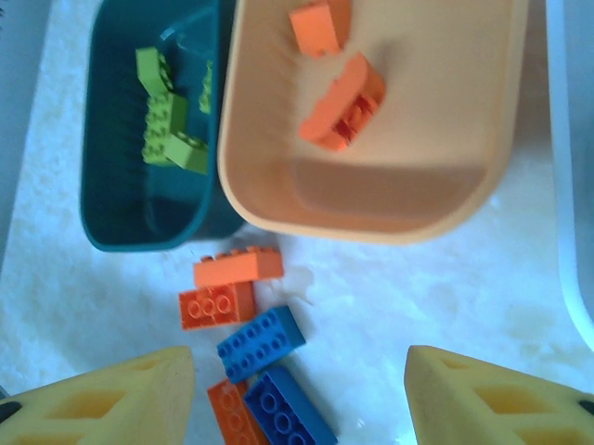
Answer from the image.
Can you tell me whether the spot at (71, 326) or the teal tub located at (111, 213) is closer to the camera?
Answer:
the teal tub located at (111, 213)
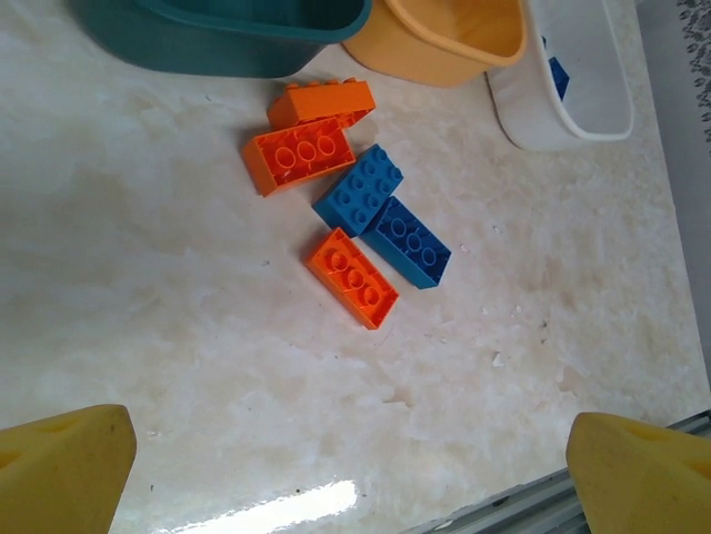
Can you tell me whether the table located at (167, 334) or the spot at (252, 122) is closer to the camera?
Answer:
the table located at (167, 334)
